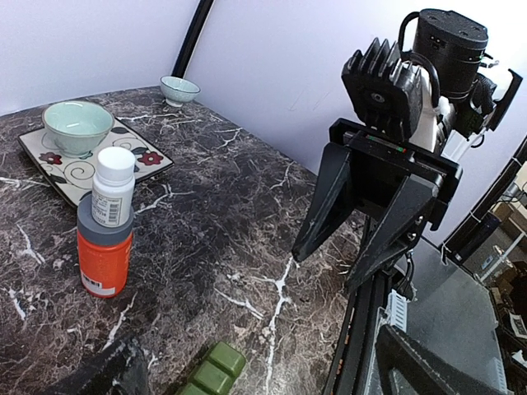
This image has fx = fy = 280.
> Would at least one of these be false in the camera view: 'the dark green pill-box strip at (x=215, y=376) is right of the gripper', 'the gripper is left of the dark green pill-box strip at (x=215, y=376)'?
yes
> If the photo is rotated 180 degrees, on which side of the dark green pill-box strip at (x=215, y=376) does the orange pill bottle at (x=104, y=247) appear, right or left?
right
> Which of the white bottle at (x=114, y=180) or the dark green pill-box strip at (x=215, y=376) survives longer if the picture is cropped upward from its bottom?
the white bottle
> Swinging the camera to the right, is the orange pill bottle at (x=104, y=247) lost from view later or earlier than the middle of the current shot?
earlier
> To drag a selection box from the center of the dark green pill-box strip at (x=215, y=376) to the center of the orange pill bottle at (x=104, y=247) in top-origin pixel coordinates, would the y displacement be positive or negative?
negative
